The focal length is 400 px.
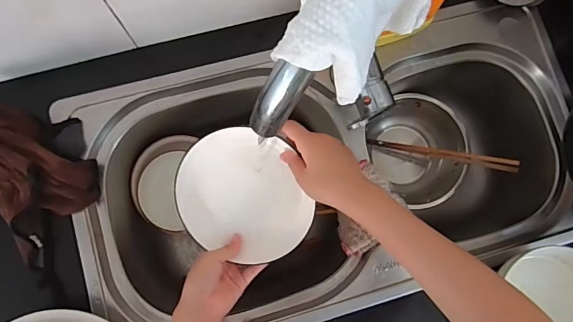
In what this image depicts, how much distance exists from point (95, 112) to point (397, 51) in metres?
0.427

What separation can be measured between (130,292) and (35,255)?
124 mm

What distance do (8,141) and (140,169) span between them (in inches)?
7.53

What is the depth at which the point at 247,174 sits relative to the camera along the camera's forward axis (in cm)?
50.5

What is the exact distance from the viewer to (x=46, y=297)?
0.507 meters

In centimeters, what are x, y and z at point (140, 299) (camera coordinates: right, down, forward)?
(-19.1, 18.1, 52.4)

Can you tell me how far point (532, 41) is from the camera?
593 mm

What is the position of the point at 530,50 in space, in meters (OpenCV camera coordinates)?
(0.362, -0.164, 0.593)

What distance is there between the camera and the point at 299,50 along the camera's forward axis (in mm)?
218

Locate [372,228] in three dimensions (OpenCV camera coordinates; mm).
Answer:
(85, 66, 392)

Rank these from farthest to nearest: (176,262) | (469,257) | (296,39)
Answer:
(176,262)
(469,257)
(296,39)

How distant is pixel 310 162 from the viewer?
1.396 feet

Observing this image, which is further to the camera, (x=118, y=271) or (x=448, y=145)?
(x=448, y=145)

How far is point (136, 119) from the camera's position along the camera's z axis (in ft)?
1.809

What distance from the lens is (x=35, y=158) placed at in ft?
1.554

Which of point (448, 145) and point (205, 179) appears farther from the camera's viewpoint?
point (448, 145)

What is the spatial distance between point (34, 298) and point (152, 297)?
142 mm

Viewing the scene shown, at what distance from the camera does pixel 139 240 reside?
0.612m

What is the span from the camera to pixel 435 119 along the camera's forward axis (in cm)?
69.7

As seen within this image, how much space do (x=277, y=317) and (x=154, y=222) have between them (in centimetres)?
25.2

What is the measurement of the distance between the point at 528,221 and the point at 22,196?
0.680 m

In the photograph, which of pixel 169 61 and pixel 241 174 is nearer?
pixel 241 174

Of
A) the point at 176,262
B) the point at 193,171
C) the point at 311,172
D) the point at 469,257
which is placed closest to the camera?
the point at 469,257
